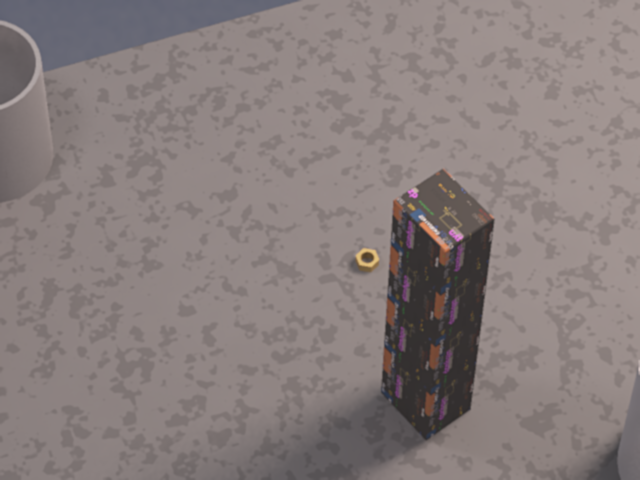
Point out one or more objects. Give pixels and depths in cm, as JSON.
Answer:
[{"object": "box", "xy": [435, 302], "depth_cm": 127.5}]

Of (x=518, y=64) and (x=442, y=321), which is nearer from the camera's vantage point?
(x=442, y=321)

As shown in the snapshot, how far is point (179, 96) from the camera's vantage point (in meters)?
1.541

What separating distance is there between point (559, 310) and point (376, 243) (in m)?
0.123

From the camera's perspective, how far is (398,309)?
132.2cm

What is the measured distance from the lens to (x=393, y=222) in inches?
49.77

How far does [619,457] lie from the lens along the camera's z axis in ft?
4.523

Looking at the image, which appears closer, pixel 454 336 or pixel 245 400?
pixel 454 336

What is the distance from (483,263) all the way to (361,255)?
0.659 ft

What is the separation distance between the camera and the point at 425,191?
1.252 m

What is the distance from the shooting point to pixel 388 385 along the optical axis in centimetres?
139.5

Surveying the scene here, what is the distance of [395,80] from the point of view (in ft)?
5.087

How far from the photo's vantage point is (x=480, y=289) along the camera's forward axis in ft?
4.244

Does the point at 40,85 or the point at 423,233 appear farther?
the point at 40,85

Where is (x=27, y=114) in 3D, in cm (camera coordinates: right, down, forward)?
(-18.0, -7.7, 143.7)

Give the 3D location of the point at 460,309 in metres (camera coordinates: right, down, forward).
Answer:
(0.078, 0.038, 1.294)

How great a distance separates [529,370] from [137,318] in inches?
9.54

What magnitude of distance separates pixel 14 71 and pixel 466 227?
383 millimetres
